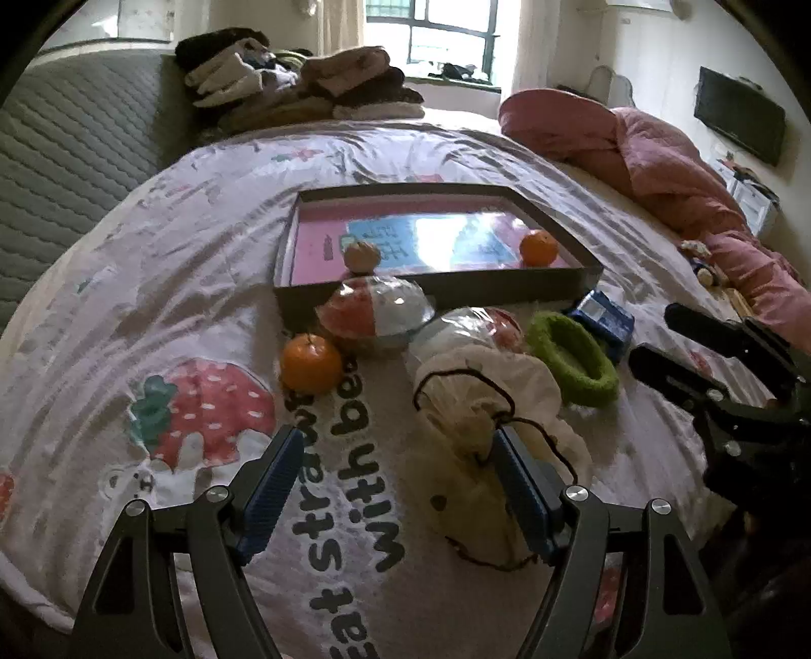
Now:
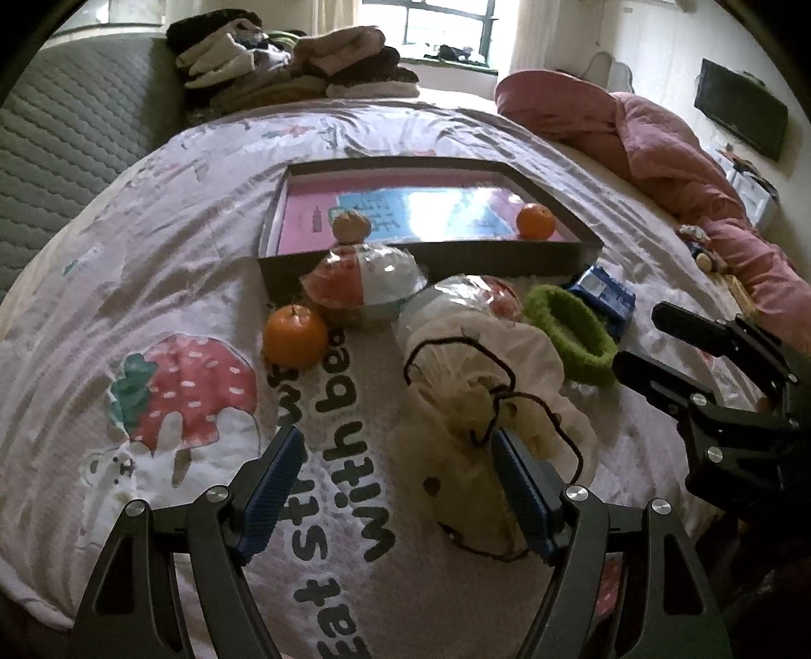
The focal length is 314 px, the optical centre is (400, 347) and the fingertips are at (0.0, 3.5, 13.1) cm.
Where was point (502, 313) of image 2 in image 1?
[504, 343]
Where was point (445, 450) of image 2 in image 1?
[451, 470]
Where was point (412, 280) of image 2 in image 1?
[421, 311]
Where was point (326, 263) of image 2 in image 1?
[339, 295]
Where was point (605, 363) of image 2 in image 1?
[603, 386]
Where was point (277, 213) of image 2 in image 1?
[289, 240]
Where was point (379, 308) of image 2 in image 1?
[390, 339]
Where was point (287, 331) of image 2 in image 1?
[303, 359]
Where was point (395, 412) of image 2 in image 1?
[405, 435]
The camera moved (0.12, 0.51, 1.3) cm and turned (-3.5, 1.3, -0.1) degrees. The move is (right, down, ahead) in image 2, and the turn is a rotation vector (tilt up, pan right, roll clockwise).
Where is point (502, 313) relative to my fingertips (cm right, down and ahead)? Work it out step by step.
Same point in image 1: (504, 343)
Lens distortion: too large to triangulate
Estimated depth ≈ 14.6 cm
Right of the camera ≈ 4.9 cm
Down from the camera ≈ -1.7 cm
Offset = (right, down, depth) − fingertips = (4.9, -1.7, 14.6) − (0.0, 3.5, 13.1) = (4.9, -5.2, 1.5) cm
Between the fingers? no
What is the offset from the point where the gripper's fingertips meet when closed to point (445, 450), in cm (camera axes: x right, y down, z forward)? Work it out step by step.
Same point in image 1: (451, 470)
Lens distortion: small
With the camera's turn undone = (451, 470) rotated by (3.5, -1.3, 0.1) degrees = (443, 448)
Disparity in x = 443 − 445 = -2 px, too small to triangulate
Estimated depth ≈ 12.1 cm
Right of the camera ≈ 1.8 cm
Down from the camera ≈ 4.2 cm
Offset = (right, down, depth) − fingertips = (1.8, 4.2, 12.1) − (0.0, 3.5, 13.1) = (1.8, 0.7, -1.0) cm
Between the fingers? yes
